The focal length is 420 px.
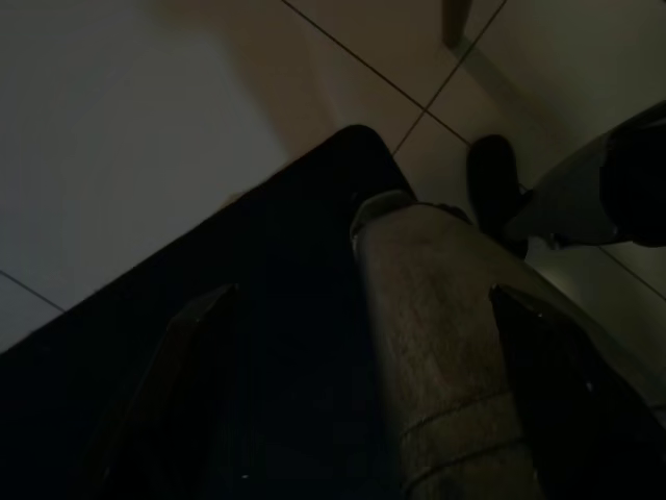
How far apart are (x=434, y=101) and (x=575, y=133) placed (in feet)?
0.655

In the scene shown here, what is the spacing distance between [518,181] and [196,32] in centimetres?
46.7

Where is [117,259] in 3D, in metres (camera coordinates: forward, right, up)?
(0.599, -0.305, -0.010)

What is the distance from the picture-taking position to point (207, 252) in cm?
58.8

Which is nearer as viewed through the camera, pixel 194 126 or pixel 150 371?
pixel 150 371

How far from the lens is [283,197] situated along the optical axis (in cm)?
57.0

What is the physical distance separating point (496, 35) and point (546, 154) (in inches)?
6.66

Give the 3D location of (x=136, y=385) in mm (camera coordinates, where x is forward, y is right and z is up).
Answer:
(71, -33, -22)

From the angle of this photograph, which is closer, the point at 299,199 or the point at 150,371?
the point at 150,371

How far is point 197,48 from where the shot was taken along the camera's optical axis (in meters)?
0.536

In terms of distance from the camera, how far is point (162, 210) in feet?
1.909

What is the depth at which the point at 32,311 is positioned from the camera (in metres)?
0.623

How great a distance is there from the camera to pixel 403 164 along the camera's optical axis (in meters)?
0.566

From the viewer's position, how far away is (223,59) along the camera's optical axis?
0.539 metres

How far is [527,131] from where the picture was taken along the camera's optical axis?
1.856 feet

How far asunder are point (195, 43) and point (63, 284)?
1.267ft

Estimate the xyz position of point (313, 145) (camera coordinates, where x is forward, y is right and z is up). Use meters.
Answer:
(0.560, -0.024, 0.142)

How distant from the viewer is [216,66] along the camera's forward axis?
1.776ft

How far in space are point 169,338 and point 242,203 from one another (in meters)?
0.506

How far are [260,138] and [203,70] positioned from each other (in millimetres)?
111

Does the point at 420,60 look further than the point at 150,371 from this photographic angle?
Yes
